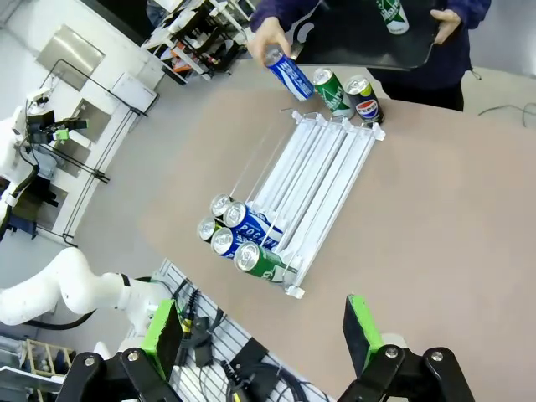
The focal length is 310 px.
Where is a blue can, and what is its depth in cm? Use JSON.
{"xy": [281, 66], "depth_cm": 59.9}
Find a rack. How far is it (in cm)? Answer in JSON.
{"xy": [300, 194], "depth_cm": 65.6}
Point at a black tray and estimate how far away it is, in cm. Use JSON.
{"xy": [350, 35], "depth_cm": 65.4}
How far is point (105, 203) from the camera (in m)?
3.544
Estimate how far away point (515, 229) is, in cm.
38.2
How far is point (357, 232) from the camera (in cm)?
55.5
